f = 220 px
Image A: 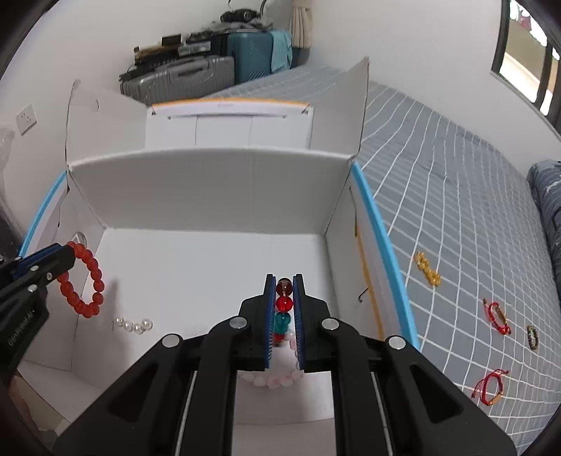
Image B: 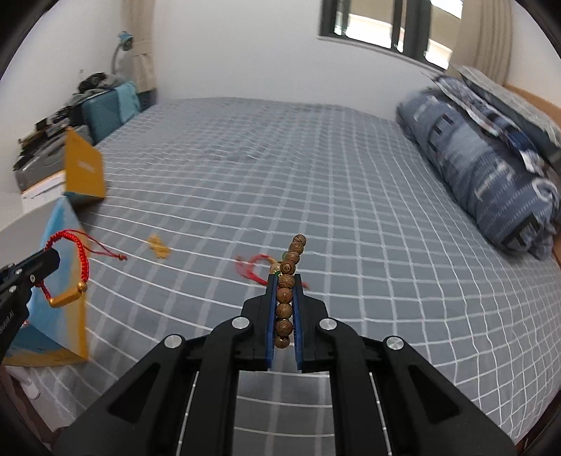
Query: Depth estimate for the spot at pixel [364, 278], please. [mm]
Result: About 305 mm.
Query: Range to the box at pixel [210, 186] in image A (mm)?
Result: About 209 mm.
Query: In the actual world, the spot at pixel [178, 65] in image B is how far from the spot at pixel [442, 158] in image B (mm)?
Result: About 1393 mm.
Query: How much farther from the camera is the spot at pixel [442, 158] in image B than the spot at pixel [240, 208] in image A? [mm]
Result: 347 mm.
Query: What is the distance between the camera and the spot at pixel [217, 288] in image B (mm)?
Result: About 271 mm.
